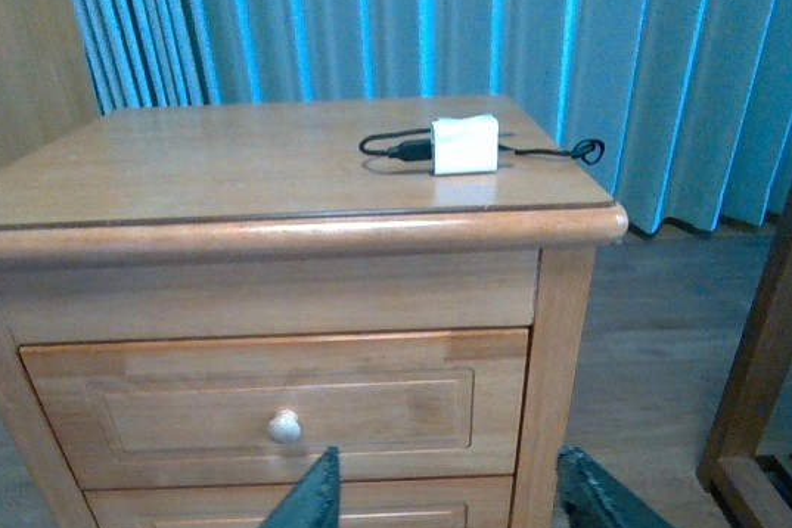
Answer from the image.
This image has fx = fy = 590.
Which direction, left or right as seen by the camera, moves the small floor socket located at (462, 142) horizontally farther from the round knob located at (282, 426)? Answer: right
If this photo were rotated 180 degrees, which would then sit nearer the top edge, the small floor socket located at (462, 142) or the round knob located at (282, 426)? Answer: the round knob
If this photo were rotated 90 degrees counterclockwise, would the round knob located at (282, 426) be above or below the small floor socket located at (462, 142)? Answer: below
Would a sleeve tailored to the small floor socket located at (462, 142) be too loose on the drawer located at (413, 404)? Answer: no
